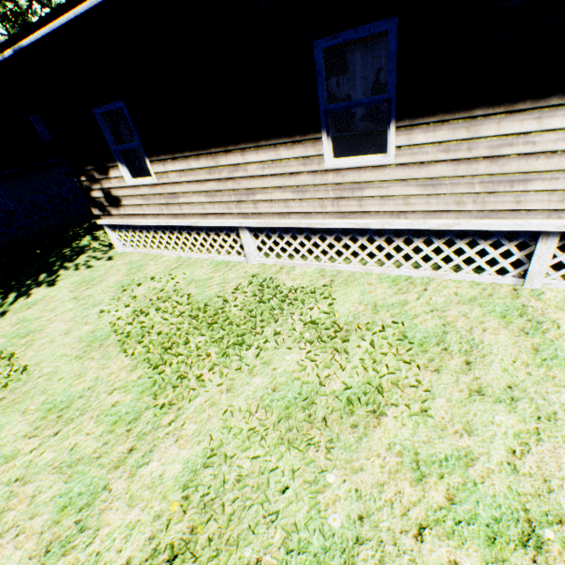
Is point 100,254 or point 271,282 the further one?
point 100,254

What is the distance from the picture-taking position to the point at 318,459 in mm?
2824

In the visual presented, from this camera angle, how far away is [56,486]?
121 inches

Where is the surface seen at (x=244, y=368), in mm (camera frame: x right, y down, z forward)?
(-541, 1212, 3977)

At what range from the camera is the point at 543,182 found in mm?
3494

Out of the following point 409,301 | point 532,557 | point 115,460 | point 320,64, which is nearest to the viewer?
point 532,557

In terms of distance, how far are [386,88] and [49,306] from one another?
1390 centimetres

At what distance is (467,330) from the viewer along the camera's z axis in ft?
12.5

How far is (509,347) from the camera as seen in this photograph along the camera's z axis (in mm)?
3475

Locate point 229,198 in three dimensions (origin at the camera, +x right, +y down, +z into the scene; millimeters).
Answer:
(-1066, -1711, 5734)

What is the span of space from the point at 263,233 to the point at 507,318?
434 centimetres

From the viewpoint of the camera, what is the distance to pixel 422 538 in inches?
87.2

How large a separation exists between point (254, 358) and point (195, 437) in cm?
123

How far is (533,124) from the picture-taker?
3.24 m

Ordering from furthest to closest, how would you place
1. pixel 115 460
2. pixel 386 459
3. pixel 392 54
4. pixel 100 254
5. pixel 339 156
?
pixel 339 156 → pixel 100 254 → pixel 392 54 → pixel 115 460 → pixel 386 459

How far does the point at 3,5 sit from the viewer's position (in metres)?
27.3

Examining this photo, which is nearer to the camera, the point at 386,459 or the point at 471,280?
the point at 386,459

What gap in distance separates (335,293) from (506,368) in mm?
2540

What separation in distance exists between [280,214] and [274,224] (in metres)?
0.21

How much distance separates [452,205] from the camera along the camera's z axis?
13.3 feet

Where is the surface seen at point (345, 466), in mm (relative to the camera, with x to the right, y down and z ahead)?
(609, 1777, 2727)

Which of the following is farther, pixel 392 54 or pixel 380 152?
pixel 380 152

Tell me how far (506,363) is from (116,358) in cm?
554
